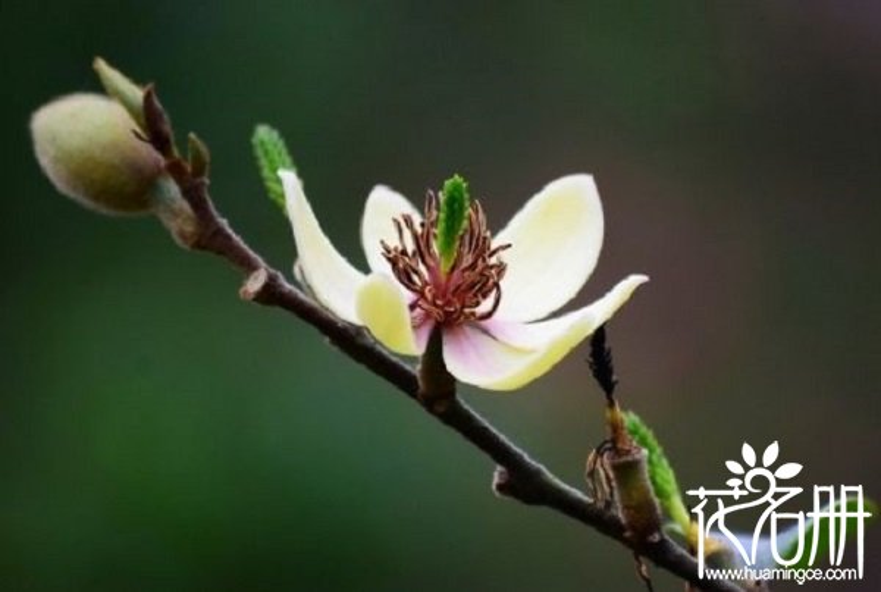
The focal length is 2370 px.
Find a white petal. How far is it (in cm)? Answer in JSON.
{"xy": [526, 343], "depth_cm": 24.9}
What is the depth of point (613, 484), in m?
0.242
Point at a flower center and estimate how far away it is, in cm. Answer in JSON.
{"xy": [460, 275], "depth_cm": 25.6}
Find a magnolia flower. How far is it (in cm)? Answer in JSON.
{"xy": [467, 276], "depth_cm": 25.6}
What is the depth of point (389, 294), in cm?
23.0
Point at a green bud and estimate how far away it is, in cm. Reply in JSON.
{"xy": [96, 154], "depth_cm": 25.0}
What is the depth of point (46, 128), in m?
0.255
